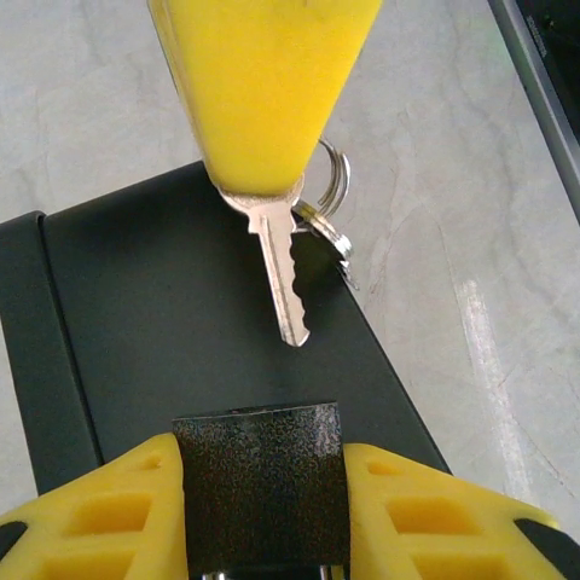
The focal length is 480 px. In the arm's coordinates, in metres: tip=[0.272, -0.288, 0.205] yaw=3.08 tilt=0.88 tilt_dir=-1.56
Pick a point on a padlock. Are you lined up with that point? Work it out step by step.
Padlock: pixel (261, 482)
Going straight down, the gripper lands at: (270, 471)
Offset right in the image: about -0.001 m
Offset up in the image: about -0.002 m
Image right, in the arm's axes = (cos(yaw), sin(yaw)) = (cos(3.08), sin(3.08)) = (-0.998, 0.062)
Image up, in the arm's axes = (-sin(yaw), cos(yaw)) = (-0.062, -0.998)
Move = offset right * image right + offset up * image up = -0.001 * (-0.998, 0.062) + (-0.002) * (-0.062, -0.998) = (0.001, 0.002) m
New position = tip + move = (0.272, -0.288) + (0.001, 0.002) = (0.273, -0.286) m
Distance to move = sqrt(0.001^2 + 0.002^2) = 0.002 m
Lined up (within 0.02 m)? 0.002 < 0.02, so yes
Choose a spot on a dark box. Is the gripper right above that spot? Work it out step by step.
Dark box: pixel (128, 315)
Going straight down, the gripper lands at: (270, 471)
Offset right in the image: about -0.035 m
Offset up in the image: about 0.038 m
Image right, in the arm's axes = (cos(yaw), sin(yaw)) = (cos(3.08), sin(3.08)) = (-0.998, 0.062)
Image up, in the arm's axes = (-sin(yaw), cos(yaw)) = (-0.062, -0.998)
Move = offset right * image right + offset up * image up = -0.035 * (-0.998, 0.062) + 0.038 * (-0.062, -0.998) = (0.033, -0.040) m
New position = tip + move = (0.272, -0.288) + (0.033, -0.040) = (0.305, -0.328) m
Distance to move = sqrt(0.033^2 + (-0.040)^2) = 0.052 m
Lined up (within 0.02 m)? 0.052 >= 0.02, so no
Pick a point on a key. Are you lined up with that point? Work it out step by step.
Key: pixel (283, 278)
Going straight down, the gripper lands at: (270, 471)
Offset right in the image: about 0.004 m
Offset up in the image: about 0.030 m
Image right, in the arm's axes = (cos(yaw), sin(yaw)) = (cos(3.08), sin(3.08)) = (-0.998, 0.062)
Image up, in the arm's axes = (-sin(yaw), cos(yaw)) = (-0.062, -0.998)
Move = offset right * image right + offset up * image up = 0.004 * (-0.998, 0.062) + 0.030 * (-0.062, -0.998) = (-0.006, -0.030) m
New position = tip + move = (0.272, -0.288) + (-0.006, -0.030) = (0.266, -0.318) m
Distance to move = sqrt((-0.006)^2 + (-0.030)^2) = 0.031 m
Lined up (within 0.02 m)? 0.031 >= 0.02, so no
